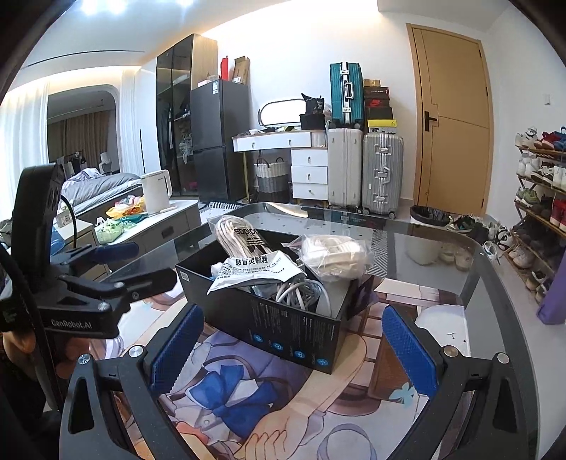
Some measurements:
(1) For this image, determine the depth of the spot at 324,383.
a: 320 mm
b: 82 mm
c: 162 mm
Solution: c
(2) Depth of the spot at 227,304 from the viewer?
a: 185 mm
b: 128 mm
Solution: a
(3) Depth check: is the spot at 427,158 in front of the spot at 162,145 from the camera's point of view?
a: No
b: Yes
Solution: b
